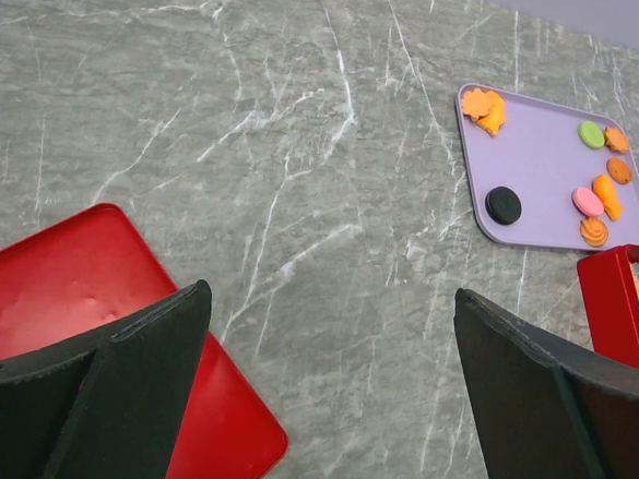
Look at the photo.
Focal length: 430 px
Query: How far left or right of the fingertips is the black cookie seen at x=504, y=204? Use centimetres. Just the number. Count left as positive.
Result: -18.3
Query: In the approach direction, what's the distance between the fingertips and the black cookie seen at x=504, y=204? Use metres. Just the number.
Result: 0.272
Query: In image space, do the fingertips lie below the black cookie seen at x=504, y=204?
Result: yes
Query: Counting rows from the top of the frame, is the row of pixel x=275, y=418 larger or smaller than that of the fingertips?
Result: larger
